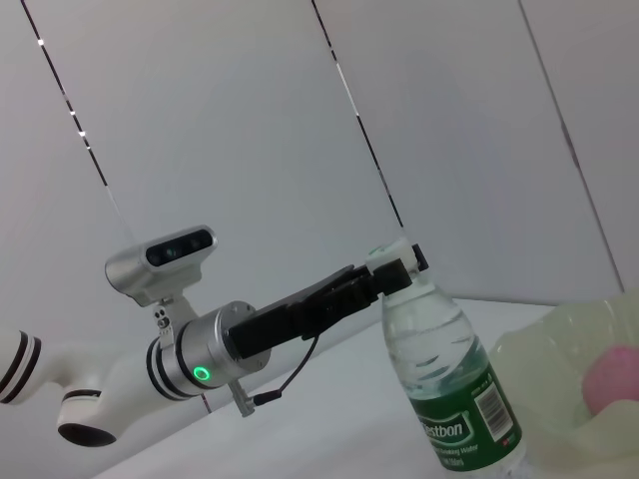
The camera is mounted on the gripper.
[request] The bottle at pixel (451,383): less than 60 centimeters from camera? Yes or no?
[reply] yes
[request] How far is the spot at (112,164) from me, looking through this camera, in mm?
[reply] 856 millimeters
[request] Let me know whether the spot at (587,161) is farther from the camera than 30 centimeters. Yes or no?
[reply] yes
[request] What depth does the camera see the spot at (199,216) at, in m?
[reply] 0.899 meters
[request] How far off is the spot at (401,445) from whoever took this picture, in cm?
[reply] 56.4 centimeters
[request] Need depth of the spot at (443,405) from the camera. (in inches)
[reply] 14.9 inches
